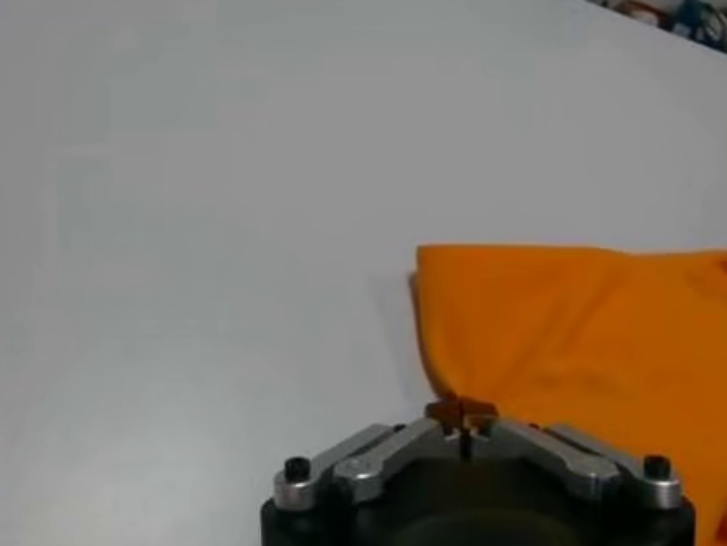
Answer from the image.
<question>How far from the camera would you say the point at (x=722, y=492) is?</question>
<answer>24.3 centimetres</answer>
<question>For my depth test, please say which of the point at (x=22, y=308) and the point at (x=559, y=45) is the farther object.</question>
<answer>the point at (x=559, y=45)</answer>
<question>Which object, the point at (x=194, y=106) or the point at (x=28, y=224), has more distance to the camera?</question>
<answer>the point at (x=194, y=106)</answer>
